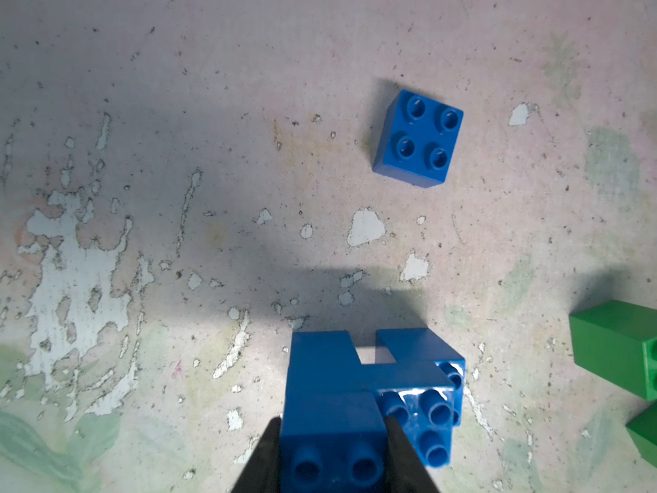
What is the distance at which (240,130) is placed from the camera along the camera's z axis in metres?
0.132

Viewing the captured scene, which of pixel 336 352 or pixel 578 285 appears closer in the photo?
pixel 336 352

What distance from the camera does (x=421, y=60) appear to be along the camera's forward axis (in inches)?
5.35

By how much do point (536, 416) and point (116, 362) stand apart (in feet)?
0.791

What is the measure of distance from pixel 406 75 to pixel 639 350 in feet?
0.542

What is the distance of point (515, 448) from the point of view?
16.4 cm

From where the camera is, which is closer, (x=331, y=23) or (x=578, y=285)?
(x=331, y=23)

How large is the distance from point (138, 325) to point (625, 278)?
270 mm

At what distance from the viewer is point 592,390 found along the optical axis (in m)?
0.165

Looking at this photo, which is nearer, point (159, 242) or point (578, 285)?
point (159, 242)

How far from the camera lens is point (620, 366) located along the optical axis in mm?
136

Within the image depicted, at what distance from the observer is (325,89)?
0.134 meters

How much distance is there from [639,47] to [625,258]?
102 millimetres

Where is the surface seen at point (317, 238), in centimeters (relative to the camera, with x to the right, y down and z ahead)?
(-0.6, -0.3, 14.0)

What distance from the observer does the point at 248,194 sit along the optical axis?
13.6 centimetres

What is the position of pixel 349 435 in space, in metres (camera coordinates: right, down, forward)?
(0.006, 0.049, 0.073)

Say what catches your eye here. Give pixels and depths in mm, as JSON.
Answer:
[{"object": "joined blue bricks", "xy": [331, 371], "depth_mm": 106}]

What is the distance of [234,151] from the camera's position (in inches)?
5.24
